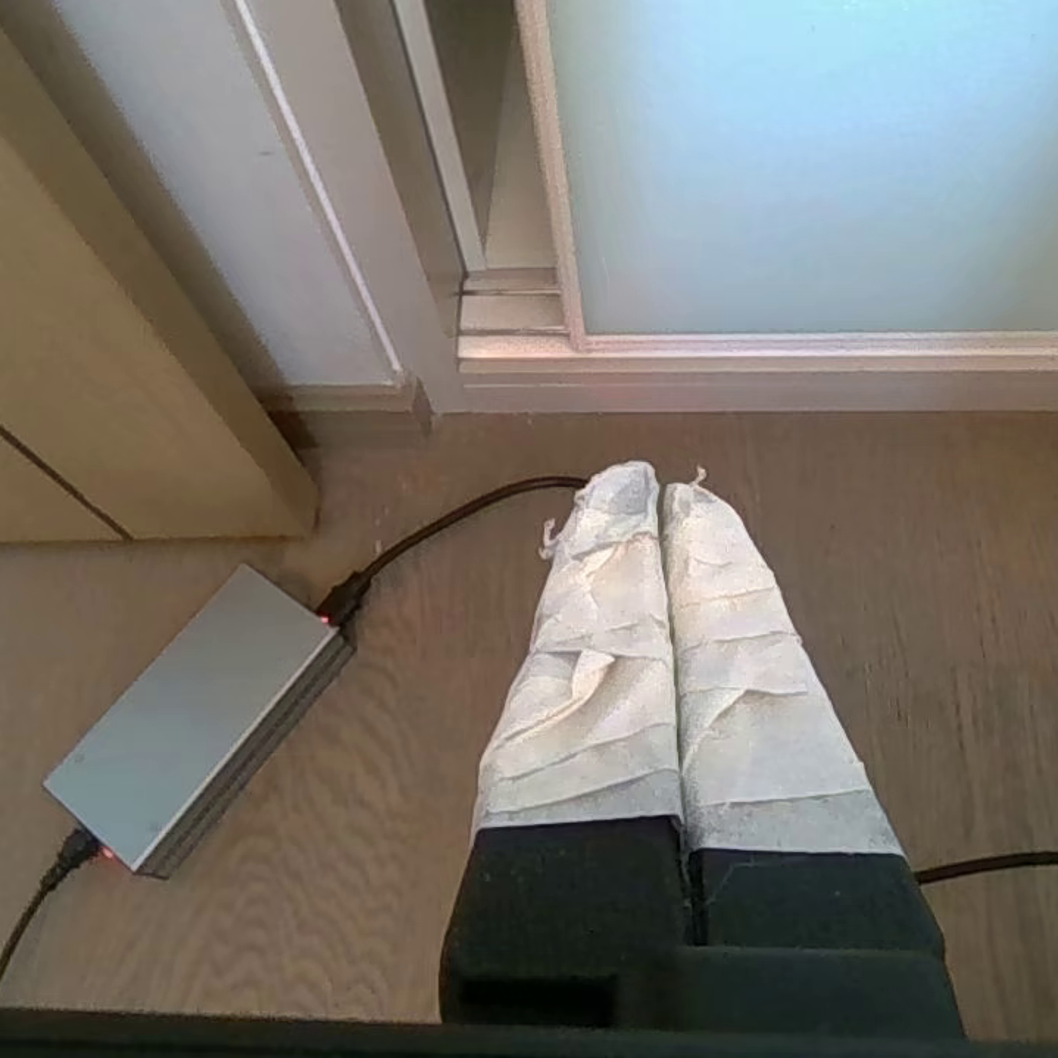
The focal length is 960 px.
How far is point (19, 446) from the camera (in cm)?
63.7
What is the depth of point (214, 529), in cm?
76.0
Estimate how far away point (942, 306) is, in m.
0.711
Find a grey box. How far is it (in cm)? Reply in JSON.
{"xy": [149, 780], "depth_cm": 65.8}
